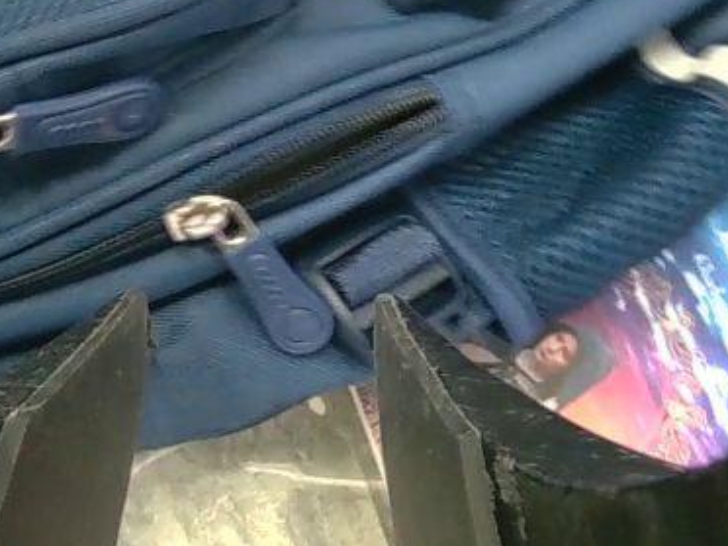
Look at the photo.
- Which one is closer to the lens, the spot at <92, 91> or the spot at <443, 306>, in this image?
(1) the spot at <443, 306>
(2) the spot at <92, 91>
- 2
- What's the z-distance of the spot at <204, 126> from the camera?
(1) 6.1 inches
(2) 51.0 inches
(3) 12.3 inches
(4) 25.1 inches
- 1
- How far is it from the spot at <182, 466> over to the spot at <472, 130>?
(1) 6.3 inches
(2) 9.0 inches
(3) 18.8 inches
(4) 13.1 inches
- 1
- For my depth test, please say which of the spot at <613, 155> and the spot at <182, 466> is the farther object.
(1) the spot at <182, 466>
(2) the spot at <613, 155>
- 1
- Tell me the distance from the viewpoint to the spot at <18, 366>.
(1) 2.2 inches
(2) 4.7 inches
(3) 3.2 inches
- 2
